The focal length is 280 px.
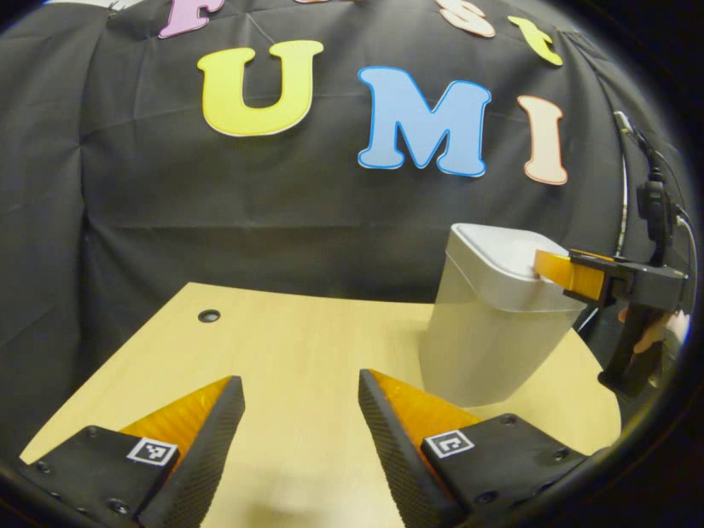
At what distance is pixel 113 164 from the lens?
57.8 centimetres

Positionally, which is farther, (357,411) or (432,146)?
(432,146)

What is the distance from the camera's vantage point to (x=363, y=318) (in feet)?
2.319

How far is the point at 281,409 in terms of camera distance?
0.410 metres

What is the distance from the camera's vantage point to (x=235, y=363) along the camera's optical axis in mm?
496

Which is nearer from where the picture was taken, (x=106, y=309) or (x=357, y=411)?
(x=357, y=411)

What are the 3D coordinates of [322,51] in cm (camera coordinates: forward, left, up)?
(53.0, 3.7, 65.7)

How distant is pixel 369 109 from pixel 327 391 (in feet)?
2.450

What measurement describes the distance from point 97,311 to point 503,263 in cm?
128.6

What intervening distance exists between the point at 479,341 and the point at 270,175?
2.071ft

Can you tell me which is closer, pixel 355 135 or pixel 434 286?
pixel 355 135

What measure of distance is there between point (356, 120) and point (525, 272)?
571 millimetres

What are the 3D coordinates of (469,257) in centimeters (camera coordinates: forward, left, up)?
(36.9, -17.1, 1.0)

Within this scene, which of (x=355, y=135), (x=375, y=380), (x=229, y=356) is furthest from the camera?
(x=355, y=135)

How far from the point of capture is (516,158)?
654mm

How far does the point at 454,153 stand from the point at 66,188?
1244mm

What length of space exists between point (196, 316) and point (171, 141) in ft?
1.910

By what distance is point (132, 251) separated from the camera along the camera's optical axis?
701 millimetres

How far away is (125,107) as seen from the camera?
50.7 centimetres

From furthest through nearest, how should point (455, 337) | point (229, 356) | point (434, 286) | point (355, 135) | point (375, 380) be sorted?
1. point (434, 286)
2. point (355, 135)
3. point (229, 356)
4. point (455, 337)
5. point (375, 380)

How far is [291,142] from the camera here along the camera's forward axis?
24.78 inches

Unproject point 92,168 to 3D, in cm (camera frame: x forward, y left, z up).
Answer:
(56.8, 87.7, 38.8)

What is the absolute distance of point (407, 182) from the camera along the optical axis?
2.256ft
